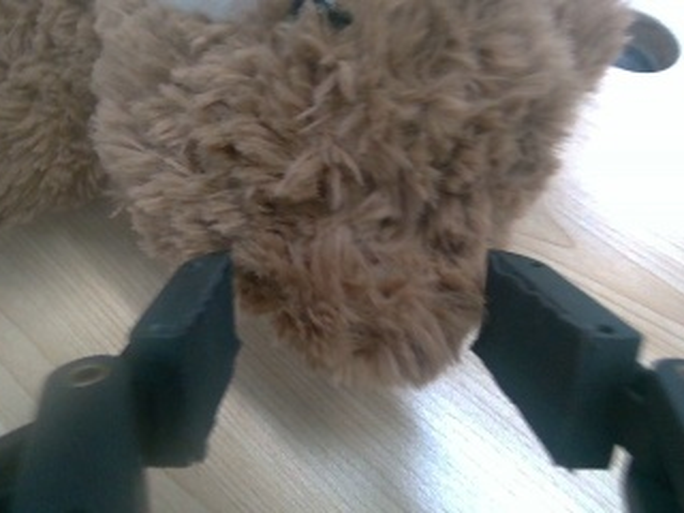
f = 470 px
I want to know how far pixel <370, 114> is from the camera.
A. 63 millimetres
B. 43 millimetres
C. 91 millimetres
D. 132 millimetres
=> C
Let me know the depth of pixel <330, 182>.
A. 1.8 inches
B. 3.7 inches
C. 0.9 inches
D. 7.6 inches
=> B
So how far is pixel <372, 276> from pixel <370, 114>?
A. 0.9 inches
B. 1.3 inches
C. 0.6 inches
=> B
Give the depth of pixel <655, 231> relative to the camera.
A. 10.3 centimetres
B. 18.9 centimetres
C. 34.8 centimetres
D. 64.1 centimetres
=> B
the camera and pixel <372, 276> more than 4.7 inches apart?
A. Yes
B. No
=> B
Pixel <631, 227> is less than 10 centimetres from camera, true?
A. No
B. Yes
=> A
